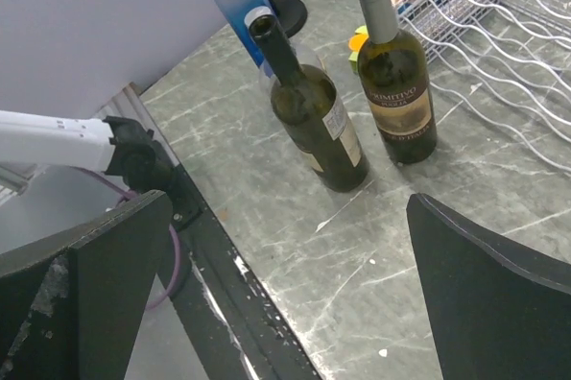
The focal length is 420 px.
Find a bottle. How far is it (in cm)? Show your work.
Location: (392, 63)
Endpoints: (358, 71), (425, 60)
Apparent size = √((425 - 358)² + (71 - 60)²) = 68 px
Physical size ≈ 7.1 cm
Distance = focal length × physical size / apparent size = 420 × 7.1 / 68 = 43.9 cm
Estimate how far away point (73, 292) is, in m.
0.090
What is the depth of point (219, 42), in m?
0.871
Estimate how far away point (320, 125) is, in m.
0.457
